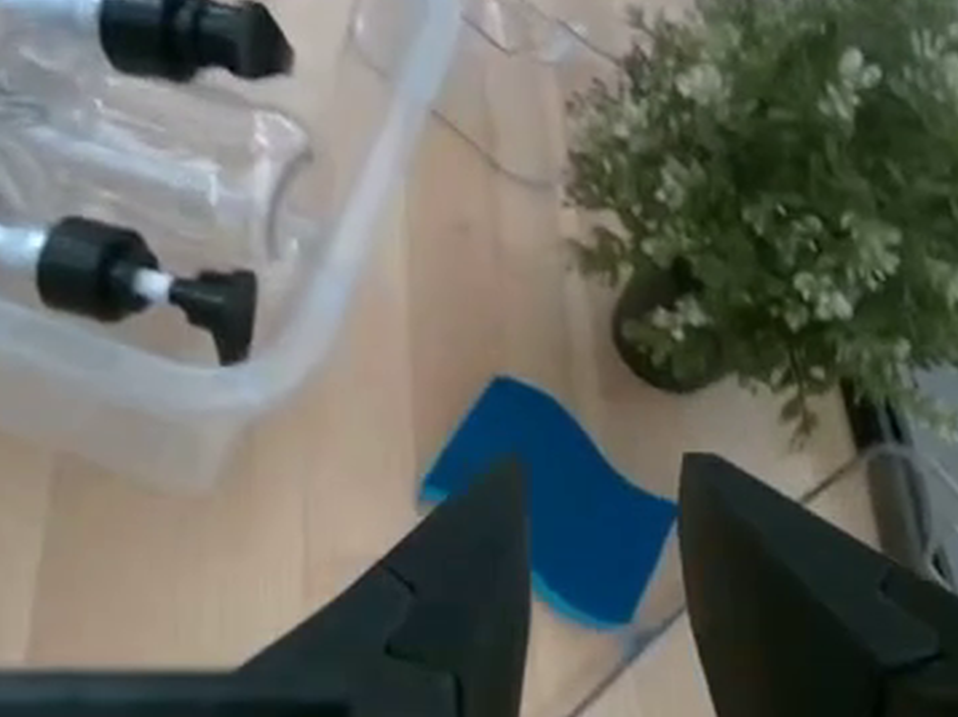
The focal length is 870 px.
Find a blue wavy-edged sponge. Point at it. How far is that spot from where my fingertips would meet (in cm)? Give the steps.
Where the fingertips would meet: pixel (592, 499), depth ≈ 10.9 cm
Blue wavy-edged sponge: pixel (598, 517), depth ≈ 38.5 cm
Ahead = object depth - fingertip depth = 38.5 - 10.9 = 27.6 cm
Right of the fingertips ≈ 2.9 cm
Down from the fingertips ≈ 5.5 cm
Distance = √(ahead² + right² + down²) = √(27.6² + 2.9² + 5.5²) = 28.3 cm
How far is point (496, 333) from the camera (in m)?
0.420
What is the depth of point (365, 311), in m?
0.401
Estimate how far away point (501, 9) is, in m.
0.521
